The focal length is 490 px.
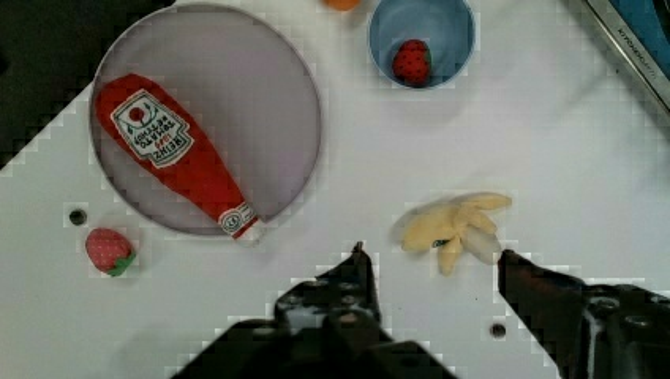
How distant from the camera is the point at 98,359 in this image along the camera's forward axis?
54.1 centimetres

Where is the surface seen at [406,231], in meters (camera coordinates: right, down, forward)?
(0.073, 0.053, 0.549)

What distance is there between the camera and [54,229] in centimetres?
54.3

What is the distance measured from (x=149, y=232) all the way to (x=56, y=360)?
0.570 feet

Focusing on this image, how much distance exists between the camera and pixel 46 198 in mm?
544

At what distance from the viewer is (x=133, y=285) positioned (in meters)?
0.544

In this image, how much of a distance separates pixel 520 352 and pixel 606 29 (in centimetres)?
37.3

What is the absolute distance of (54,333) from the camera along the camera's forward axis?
54.1cm

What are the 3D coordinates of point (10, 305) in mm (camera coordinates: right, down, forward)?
(-369, 135, 541)

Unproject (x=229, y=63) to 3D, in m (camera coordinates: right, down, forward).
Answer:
(-0.128, -0.137, 0.556)

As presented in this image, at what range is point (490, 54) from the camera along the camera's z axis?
22.24 inches

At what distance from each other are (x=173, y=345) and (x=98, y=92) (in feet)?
0.945

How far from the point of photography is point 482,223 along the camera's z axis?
0.549m

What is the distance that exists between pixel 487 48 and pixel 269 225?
32.3cm

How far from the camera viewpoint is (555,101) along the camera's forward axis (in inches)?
22.19

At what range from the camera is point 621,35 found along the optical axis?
539mm

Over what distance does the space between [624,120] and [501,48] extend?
165mm

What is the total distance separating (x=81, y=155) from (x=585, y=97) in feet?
1.891
